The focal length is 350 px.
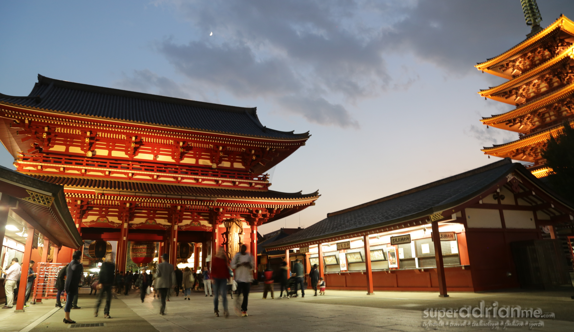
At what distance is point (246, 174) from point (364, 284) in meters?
9.60

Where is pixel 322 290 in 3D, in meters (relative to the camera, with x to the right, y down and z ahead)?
(1.69, 5.91, 16.52)

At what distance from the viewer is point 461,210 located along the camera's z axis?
12.8 m

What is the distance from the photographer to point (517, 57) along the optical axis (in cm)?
2880

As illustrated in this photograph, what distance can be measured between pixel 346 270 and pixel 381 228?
19.0ft

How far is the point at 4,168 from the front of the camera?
574cm

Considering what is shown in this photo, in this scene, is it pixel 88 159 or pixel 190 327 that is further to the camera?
pixel 88 159

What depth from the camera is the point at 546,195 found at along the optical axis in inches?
530

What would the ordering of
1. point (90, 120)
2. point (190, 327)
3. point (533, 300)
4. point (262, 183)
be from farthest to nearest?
point (262, 183) → point (90, 120) → point (533, 300) → point (190, 327)

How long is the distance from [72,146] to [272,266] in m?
24.0

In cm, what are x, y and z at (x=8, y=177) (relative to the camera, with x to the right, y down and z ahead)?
(-465, 19, 584)

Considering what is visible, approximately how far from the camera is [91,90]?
2502 cm

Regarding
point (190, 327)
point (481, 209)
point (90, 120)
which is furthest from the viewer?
point (90, 120)

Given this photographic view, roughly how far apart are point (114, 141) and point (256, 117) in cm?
1154

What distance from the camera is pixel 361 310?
9.11 m

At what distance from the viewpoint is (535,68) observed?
1054 inches

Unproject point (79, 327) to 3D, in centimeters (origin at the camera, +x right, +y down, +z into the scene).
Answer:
(-430, 336, 722)

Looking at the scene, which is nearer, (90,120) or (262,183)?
(90,120)

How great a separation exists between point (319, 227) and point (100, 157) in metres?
13.6

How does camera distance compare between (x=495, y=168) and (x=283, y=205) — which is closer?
(x=495, y=168)

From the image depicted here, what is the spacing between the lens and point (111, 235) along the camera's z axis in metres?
20.0

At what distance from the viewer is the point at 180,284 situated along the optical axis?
18.0m

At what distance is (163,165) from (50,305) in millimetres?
9386
